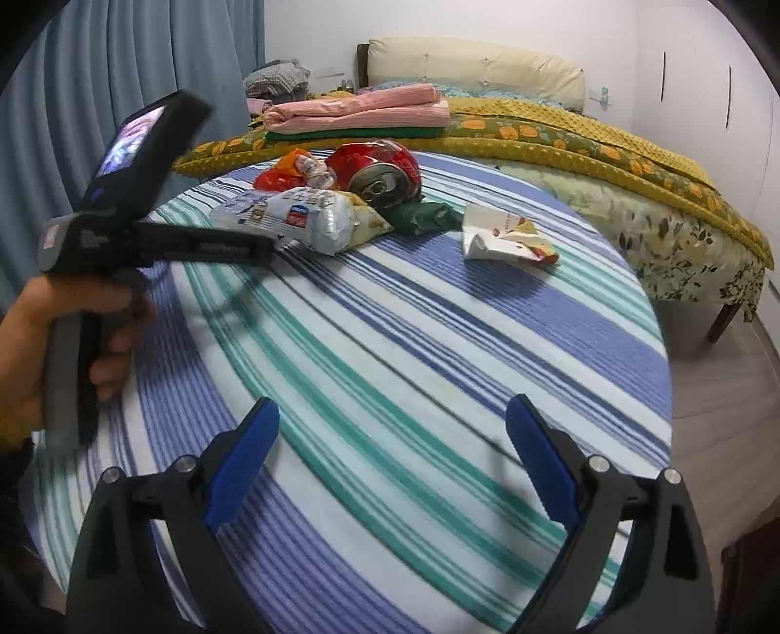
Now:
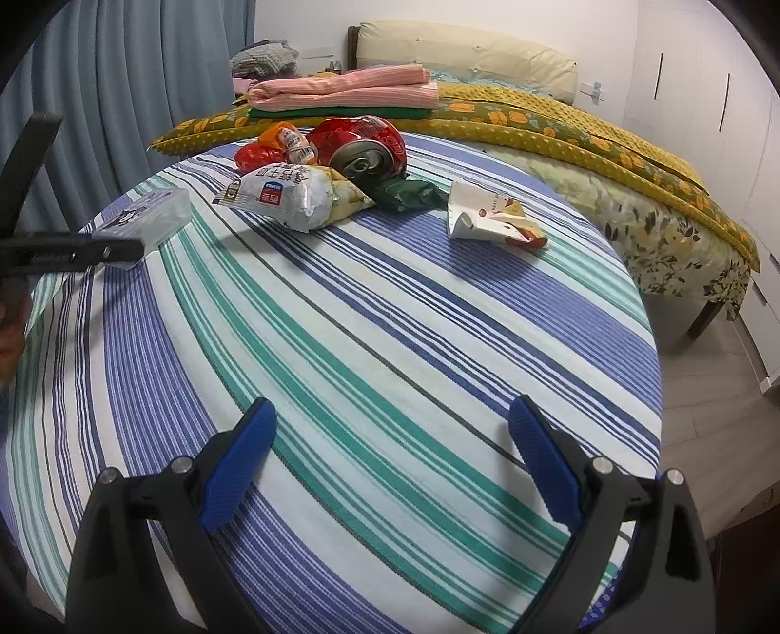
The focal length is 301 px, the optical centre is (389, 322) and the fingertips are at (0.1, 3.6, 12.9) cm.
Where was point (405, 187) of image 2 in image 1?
[421, 210]
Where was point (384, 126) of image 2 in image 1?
[398, 150]
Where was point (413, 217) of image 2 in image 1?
[430, 239]
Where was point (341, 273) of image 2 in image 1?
[364, 296]
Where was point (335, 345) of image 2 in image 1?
[359, 364]
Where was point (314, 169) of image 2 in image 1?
[338, 195]
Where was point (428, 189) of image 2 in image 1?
[443, 211]
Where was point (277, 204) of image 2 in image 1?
[302, 227]
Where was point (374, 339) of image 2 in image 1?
[395, 358]
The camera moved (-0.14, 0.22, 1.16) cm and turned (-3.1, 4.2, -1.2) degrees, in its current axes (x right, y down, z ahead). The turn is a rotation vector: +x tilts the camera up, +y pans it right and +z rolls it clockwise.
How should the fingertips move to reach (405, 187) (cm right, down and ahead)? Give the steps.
Same point in image 1: (421, 210)
Lens distortion: small
With the camera's turn undone = (421, 210) rotated by (3.1, -4.2, 1.2) degrees = (402, 192)
Shift in y = 192 - 187 = 5 px, too small to triangulate
Estimated depth: about 22.2 cm
Right of the camera: about 1.2 cm
Down from the camera: about -10.8 cm
From the fingertips = (right, down, depth) - fingertips = (1.2, -10.8, 22.2) - (0.1, 3.6, 12.9) = (1.1, -14.4, 9.3) cm
If I closed now, would that point be between the fingertips? no
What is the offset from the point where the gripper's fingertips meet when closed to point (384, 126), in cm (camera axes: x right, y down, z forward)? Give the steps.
Same point in image 1: (398, 150)
Lens distortion: too large to triangulate
Estimated depth: about 21.9 cm
Right of the camera: about -0.5 cm
Down from the camera: about -16.8 cm
From the fingertips = (right, down, depth) - fingertips = (-0.5, -16.8, 21.9) - (0.1, 3.6, 12.9) = (-0.6, -20.4, 9.0) cm
If I closed now, would that point be between the fingertips? no
